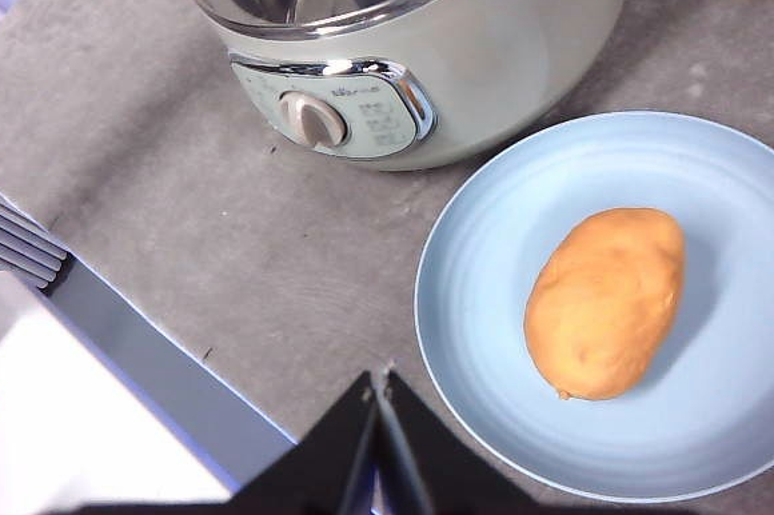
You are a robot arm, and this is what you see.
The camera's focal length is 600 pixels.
A ruler laid along the potato would read about 94 mm.
The plate near x=503, y=232 and the potato near x=606, y=300 are 101 mm apart.
The estimated depth of the plate from the camera is 349 mm.
